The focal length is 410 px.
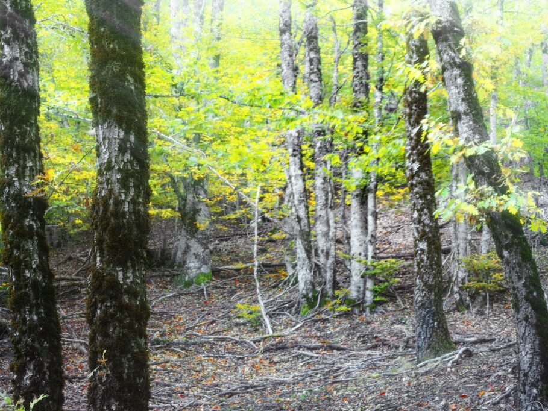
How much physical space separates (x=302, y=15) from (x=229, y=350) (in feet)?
55.4

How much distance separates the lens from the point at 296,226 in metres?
10.7

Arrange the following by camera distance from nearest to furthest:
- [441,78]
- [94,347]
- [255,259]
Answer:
1. [94,347]
2. [441,78]
3. [255,259]

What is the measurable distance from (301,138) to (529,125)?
1060 centimetres

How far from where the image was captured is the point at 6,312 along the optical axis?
10.8 meters

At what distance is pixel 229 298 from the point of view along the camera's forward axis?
13.7 metres

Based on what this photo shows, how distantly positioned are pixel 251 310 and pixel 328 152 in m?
4.74

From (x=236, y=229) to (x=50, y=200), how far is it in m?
13.3

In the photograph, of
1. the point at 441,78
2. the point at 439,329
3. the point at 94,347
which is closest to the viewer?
the point at 94,347

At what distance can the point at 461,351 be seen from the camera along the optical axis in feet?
19.6

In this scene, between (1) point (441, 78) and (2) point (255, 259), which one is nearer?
(1) point (441, 78)

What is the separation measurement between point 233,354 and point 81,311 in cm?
511

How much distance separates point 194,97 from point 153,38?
32.0 ft

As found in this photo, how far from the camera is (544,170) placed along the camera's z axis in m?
16.8

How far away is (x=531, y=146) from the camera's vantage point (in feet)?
44.8

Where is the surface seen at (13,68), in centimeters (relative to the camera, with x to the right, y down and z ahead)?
(-309, -163, 489)

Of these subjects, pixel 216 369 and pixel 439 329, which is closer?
pixel 439 329

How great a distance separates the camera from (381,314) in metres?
10.0

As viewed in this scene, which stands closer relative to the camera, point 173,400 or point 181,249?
point 173,400

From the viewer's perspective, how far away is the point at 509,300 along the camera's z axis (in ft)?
32.2

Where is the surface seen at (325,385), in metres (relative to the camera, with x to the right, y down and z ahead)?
(0.82, 2.88, 6.51)

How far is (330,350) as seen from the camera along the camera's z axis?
27.5 feet

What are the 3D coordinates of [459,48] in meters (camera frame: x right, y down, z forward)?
(1.98, -1.67, 4.34)
